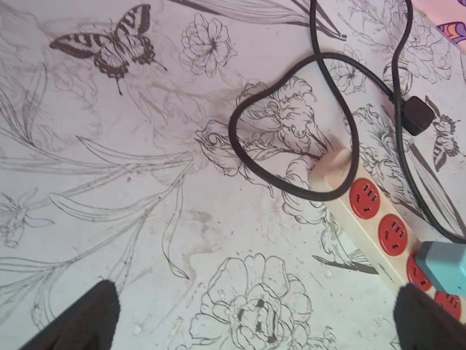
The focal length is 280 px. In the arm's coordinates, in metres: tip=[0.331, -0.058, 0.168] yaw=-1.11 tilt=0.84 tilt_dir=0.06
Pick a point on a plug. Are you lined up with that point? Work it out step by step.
Plug: pixel (450, 263)
Spot straight below the gripper: (184, 256)
Offset right in the image ≈ 0.215 m
Offset up in the image ≈ -0.007 m
Image right, in the arm's axes = (cos(yaw), sin(yaw)) = (cos(-1.11), sin(-1.11)) = (0.445, -0.896)
Image up, in the arm's axes = (-sin(yaw), cos(yaw)) = (0.896, 0.445)
Move = offset right * image right + offset up * image up = 0.215 * (0.445, -0.896) + (-0.007) * (0.896, 0.445) = (0.089, -0.196) m
Goal = tip + move = (0.331, -0.058) + (0.089, -0.196) = (0.420, -0.254) m
Distance to move = sqrt(0.089^2 + (-0.196)^2) = 0.215 m
Lined up (within 0.02 m)? 0.215 >= 0.02, so no
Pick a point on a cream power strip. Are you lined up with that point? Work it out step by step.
Cream power strip: pixel (380, 233)
Spot straight below the gripper: (184, 256)
Offset right in the image ≈ 0.181 m
Offset up in the image ≈ 0.016 m
Image right, in the arm's axes = (cos(yaw), sin(yaw)) = (cos(-1.11), sin(-1.11)) = (0.445, -0.896)
Image up, in the arm's axes = (-sin(yaw), cos(yaw)) = (0.896, 0.445)
Move = offset right * image right + offset up * image up = 0.181 * (0.445, -0.896) + 0.016 * (0.896, 0.445) = (0.095, -0.155) m
Goal = tip + move = (0.331, -0.058) + (0.095, -0.155) = (0.426, -0.213) m
Distance to move = sqrt(0.095^2 + (-0.155)^2) = 0.182 m
Lined up (within 0.02 m)? 0.182 >= 0.02, so no
